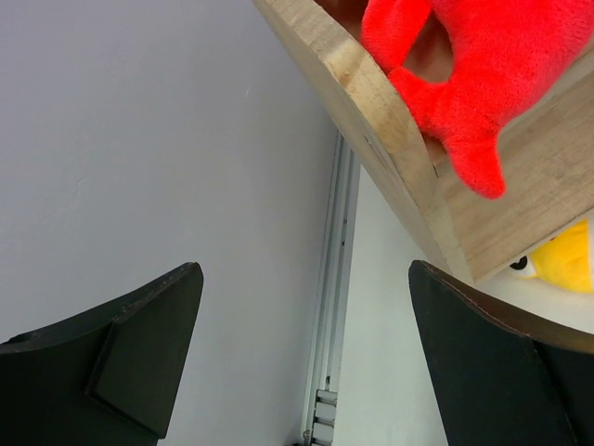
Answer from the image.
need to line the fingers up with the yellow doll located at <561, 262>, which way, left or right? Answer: Right
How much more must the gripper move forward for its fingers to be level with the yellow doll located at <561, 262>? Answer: 15.8 centimeters
